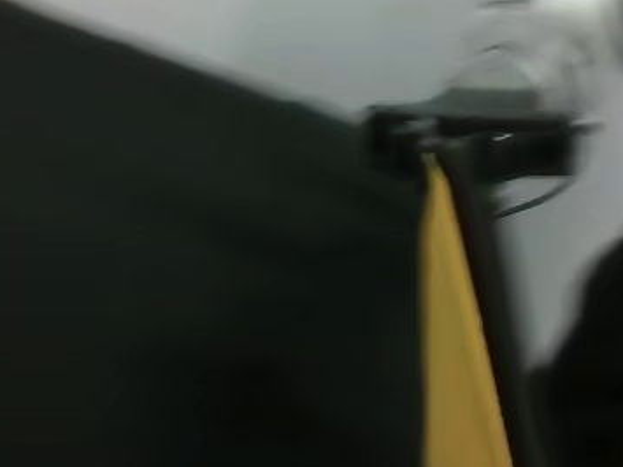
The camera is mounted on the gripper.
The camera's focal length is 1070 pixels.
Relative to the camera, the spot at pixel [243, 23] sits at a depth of 92.2 cm.
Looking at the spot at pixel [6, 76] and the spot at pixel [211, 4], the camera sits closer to the spot at pixel [6, 76].
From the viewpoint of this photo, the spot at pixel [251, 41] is 93.3 cm away.
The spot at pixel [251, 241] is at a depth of 74.3 cm.
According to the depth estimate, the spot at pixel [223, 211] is 74.8 cm from the camera.
